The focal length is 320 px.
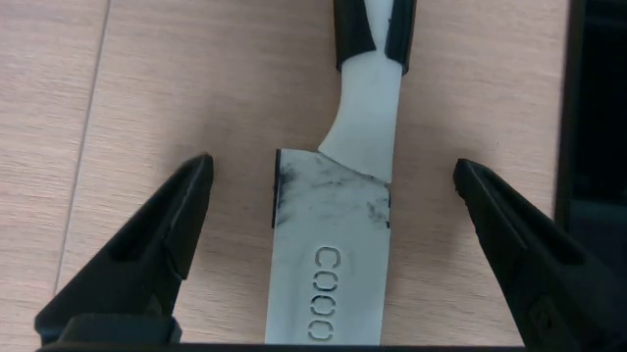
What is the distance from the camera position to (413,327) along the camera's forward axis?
0.134 meters

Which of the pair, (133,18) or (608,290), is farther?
(133,18)

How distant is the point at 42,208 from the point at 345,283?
13.2cm

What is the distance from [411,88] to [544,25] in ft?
0.228

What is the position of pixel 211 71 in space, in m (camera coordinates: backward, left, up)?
(-0.143, 0.046, 0.047)

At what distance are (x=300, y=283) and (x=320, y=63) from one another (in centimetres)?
9.5

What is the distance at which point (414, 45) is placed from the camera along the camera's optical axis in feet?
0.477

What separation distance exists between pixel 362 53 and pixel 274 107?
0.145 ft

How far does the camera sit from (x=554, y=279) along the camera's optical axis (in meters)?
0.072

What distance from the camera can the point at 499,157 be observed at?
141 mm

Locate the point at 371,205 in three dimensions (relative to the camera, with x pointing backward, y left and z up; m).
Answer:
(-0.122, -0.022, -0.011)

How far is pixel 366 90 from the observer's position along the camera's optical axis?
124mm

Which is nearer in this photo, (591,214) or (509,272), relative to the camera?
(509,272)

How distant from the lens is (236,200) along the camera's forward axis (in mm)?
137

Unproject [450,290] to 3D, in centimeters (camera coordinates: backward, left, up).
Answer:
(-13.5, -5.8, -4.9)

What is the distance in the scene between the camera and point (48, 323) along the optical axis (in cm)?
6.0

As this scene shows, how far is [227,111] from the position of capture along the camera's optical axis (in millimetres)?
142

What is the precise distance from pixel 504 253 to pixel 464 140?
0.064 meters

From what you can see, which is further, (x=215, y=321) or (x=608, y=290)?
(x=215, y=321)

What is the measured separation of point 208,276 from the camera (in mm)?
134

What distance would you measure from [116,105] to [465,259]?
0.546 ft
